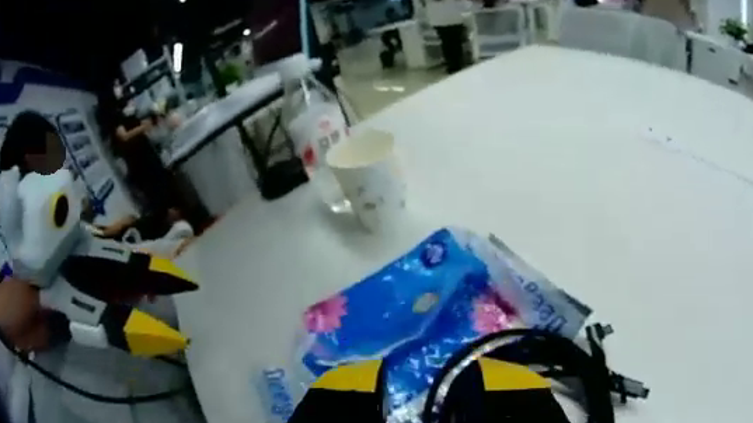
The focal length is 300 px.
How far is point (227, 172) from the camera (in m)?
1.434
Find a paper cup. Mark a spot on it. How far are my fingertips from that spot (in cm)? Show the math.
Where the fingertips would meet: pixel (443, 350), depth ≈ 12.8 cm
Paper cup: pixel (372, 149), depth ≈ 26.4 cm
Forward = object depth − fingertip depth = 26.4 − 12.8 = 13.6 cm
Right of the fingertips ≈ -5.4 cm
Down from the fingertips ≈ -12.9 cm
Total distance = √(forward² + right² + down²) = √(13.6² + (-5.4)² + (-12.9)²) = 19.5 cm
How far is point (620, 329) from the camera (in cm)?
15.9
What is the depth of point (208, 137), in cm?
31.3
